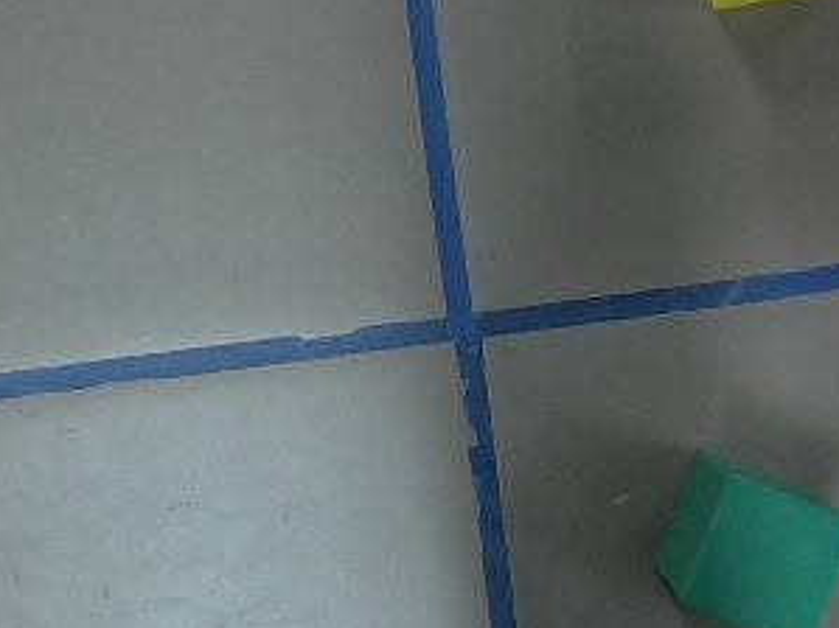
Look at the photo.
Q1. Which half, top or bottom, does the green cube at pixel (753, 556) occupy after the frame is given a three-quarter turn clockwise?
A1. Top

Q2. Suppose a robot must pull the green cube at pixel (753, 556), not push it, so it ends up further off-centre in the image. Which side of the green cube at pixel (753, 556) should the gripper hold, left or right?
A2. Right

